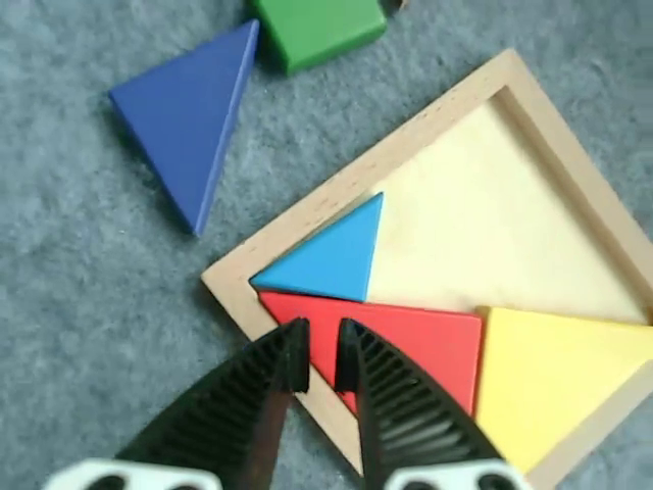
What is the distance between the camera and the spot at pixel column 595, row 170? Around 0.153 metres.
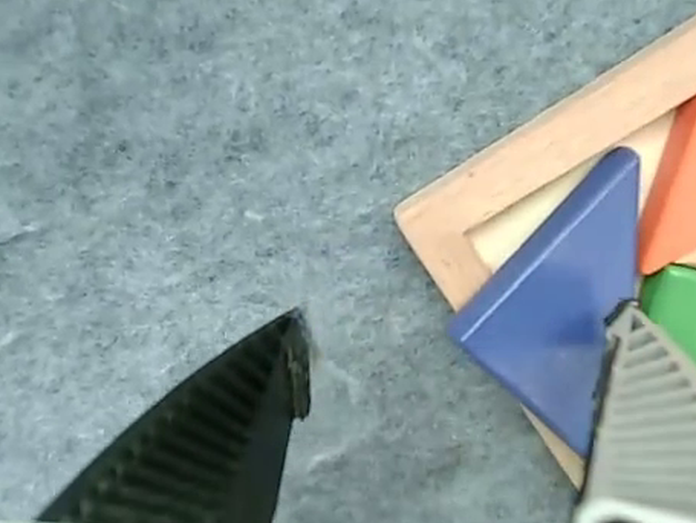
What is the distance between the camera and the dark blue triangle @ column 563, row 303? Around 0.129 metres.
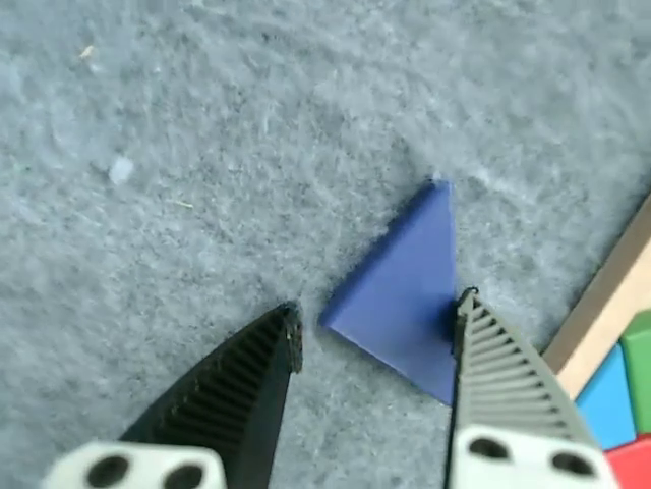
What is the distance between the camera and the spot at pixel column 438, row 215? Around 0.109 metres.
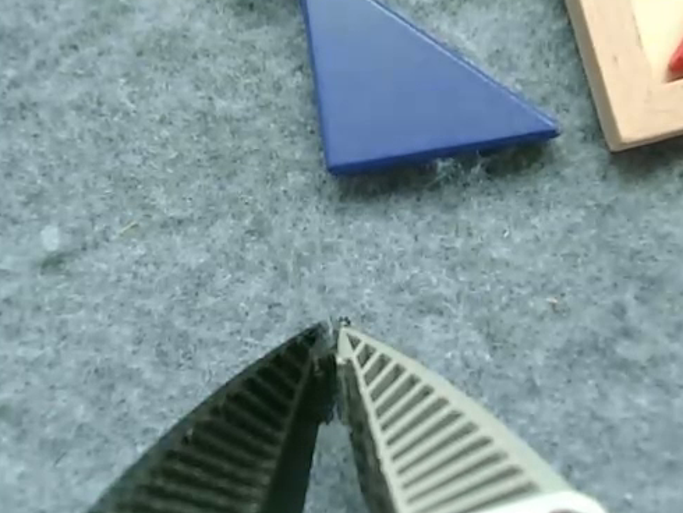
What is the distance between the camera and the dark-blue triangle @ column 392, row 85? Around 0.126 metres.
